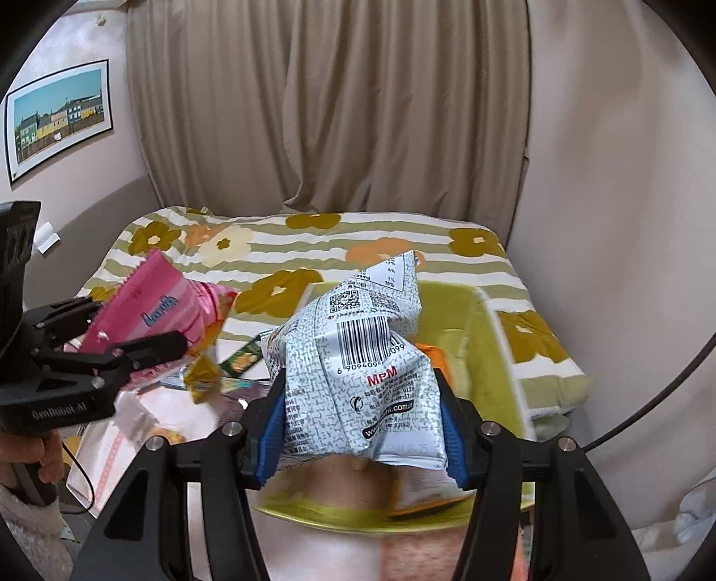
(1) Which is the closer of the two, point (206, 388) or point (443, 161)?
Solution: point (206, 388)
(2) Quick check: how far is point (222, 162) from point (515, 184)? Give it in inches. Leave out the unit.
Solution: 62.9
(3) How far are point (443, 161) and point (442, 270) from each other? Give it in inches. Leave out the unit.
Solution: 26.5
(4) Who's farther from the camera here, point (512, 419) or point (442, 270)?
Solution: point (442, 270)
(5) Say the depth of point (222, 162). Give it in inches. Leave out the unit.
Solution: 50.9
